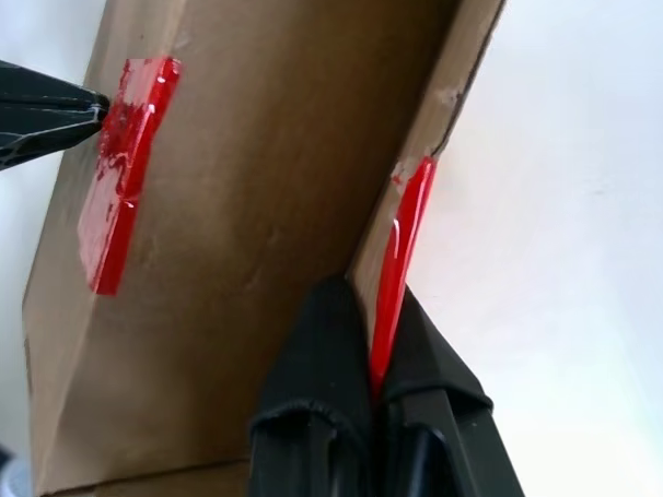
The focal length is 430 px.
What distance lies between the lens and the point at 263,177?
90 mm

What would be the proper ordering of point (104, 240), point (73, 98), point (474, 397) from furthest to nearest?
point (73, 98) > point (104, 240) > point (474, 397)

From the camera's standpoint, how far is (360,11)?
3.56 inches

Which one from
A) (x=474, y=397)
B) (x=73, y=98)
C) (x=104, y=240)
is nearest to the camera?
(x=474, y=397)

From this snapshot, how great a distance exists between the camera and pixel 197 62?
7.7 cm

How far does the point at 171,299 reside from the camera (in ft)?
0.30

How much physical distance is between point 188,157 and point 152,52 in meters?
0.02

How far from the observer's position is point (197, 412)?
10.3 cm

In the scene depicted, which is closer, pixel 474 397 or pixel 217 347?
pixel 474 397

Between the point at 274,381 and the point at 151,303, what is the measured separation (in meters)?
0.04

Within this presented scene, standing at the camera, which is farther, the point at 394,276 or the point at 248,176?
the point at 248,176

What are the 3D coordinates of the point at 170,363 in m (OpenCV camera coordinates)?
(-0.037, 0.026, 0.097)

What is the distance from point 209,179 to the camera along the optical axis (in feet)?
0.28

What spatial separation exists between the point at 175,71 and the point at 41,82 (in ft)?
0.24

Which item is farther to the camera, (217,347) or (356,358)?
(217,347)

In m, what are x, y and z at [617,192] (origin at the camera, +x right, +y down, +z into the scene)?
(0.100, -0.020, 0.150)

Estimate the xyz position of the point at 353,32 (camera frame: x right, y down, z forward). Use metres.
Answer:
(0.005, -0.045, 0.089)

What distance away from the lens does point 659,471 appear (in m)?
0.15

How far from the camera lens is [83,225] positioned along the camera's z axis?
10.2 centimetres

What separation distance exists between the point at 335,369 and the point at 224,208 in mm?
45

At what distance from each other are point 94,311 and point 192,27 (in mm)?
57

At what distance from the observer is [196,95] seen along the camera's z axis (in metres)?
0.08

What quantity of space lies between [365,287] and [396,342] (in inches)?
0.77
